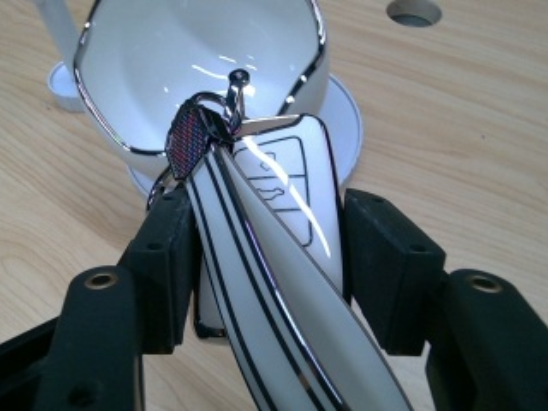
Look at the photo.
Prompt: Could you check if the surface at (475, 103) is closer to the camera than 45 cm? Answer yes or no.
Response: Yes.

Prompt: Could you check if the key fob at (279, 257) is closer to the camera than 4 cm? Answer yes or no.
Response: No.

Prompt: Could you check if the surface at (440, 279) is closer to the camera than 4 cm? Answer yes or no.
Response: No.

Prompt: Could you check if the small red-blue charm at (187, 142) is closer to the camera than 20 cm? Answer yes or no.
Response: Yes.

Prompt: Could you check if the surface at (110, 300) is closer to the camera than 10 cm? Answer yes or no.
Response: Yes.

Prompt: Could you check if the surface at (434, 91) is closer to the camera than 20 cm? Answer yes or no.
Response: No.

